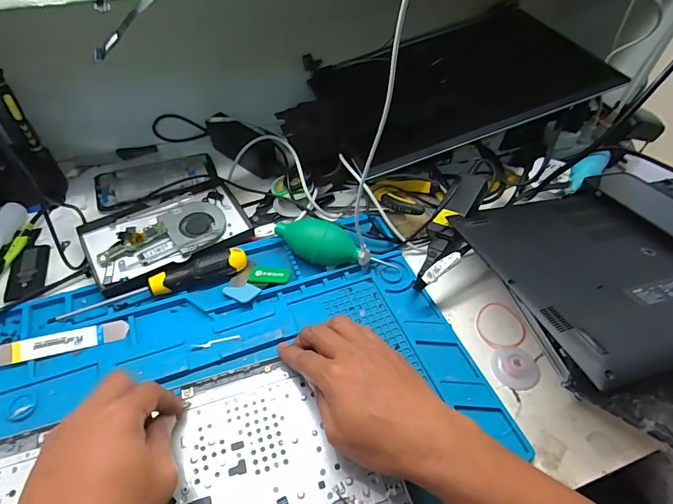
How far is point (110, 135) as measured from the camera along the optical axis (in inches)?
23.31

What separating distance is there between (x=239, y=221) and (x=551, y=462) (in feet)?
1.355

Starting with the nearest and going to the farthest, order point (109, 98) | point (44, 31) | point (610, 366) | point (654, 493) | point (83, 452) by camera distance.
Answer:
1. point (83, 452)
2. point (610, 366)
3. point (654, 493)
4. point (44, 31)
5. point (109, 98)

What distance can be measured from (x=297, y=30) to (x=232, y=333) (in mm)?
450

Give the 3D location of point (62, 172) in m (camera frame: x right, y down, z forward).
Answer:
(-0.375, -0.108, 0.553)

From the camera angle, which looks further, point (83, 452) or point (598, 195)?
point (598, 195)

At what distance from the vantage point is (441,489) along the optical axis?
290mm

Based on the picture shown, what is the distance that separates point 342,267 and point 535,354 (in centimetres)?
22.4

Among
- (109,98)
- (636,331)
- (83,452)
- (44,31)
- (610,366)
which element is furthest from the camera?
(109,98)

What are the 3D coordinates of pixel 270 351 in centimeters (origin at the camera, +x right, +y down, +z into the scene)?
(-6.7, 10.0, 41.0)

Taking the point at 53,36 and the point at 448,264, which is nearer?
the point at 448,264

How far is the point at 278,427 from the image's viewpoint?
0.365 metres

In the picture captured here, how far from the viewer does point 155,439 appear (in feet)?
1.028

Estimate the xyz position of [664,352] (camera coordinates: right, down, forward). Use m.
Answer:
(0.299, 0.092, 0.383)

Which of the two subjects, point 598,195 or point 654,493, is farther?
point 598,195

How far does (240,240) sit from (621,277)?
40.1cm

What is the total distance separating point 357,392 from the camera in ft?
1.015

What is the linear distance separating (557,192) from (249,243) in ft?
1.392

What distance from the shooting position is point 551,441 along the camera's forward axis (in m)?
0.378

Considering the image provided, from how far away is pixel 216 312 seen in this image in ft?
1.448

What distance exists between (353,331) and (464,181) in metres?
0.258

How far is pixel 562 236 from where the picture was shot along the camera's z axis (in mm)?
470

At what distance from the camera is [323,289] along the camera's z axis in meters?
0.469
